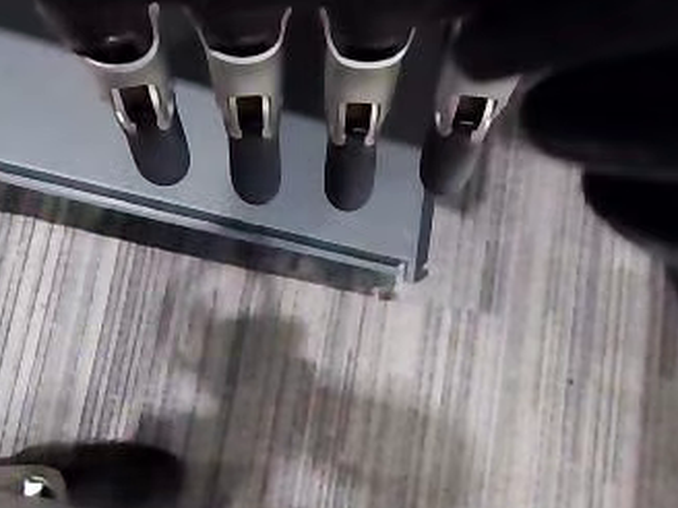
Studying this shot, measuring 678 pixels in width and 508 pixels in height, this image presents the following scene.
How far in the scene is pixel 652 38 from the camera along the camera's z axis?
66 millimetres

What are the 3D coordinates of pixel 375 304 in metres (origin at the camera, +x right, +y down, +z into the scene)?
(0.038, 0.053, 0.643)

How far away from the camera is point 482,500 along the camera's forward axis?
24.39 inches

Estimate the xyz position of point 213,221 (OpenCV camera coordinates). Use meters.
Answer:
(-0.092, -0.022, 0.472)

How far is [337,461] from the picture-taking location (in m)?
0.593

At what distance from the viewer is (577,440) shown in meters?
0.663

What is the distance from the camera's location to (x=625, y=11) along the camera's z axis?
0.065 metres

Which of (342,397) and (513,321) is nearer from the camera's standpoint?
(342,397)

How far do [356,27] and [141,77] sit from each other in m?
0.053

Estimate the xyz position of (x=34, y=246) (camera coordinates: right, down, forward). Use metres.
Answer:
(-0.273, -0.005, 0.569)

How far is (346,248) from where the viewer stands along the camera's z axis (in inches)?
19.28

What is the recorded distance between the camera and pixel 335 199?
0.170m

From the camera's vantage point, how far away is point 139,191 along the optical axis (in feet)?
1.524

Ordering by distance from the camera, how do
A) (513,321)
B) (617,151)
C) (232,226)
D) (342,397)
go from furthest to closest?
(513,321) → (342,397) → (232,226) → (617,151)

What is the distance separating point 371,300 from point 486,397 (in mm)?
159

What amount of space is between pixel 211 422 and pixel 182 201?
0.219m

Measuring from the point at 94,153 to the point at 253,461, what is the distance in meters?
0.301

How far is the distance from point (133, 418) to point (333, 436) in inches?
7.45

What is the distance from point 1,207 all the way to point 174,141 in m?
0.498

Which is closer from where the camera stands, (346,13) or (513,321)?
(346,13)

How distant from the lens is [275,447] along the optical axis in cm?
58.0

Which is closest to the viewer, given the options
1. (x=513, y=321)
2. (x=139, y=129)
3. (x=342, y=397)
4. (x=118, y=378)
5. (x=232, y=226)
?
(x=139, y=129)

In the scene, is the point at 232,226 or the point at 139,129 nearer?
the point at 139,129
